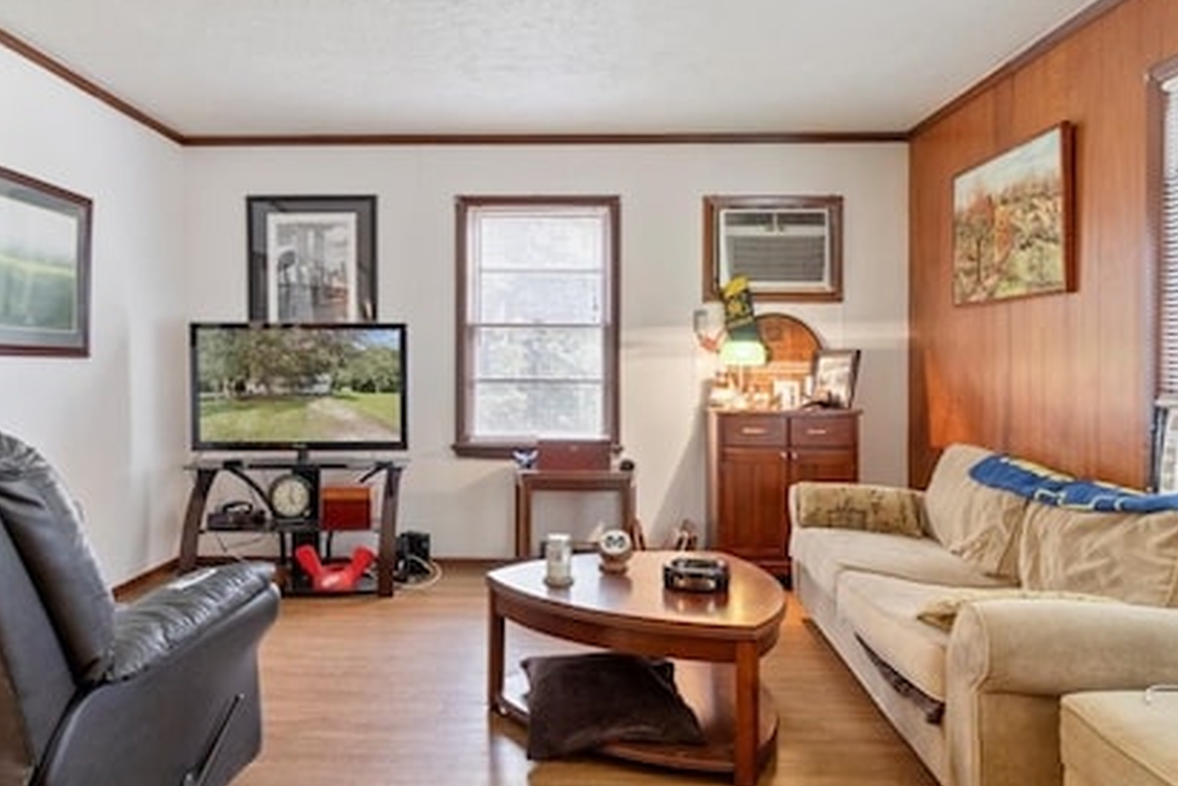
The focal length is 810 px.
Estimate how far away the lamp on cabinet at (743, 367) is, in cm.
448.8
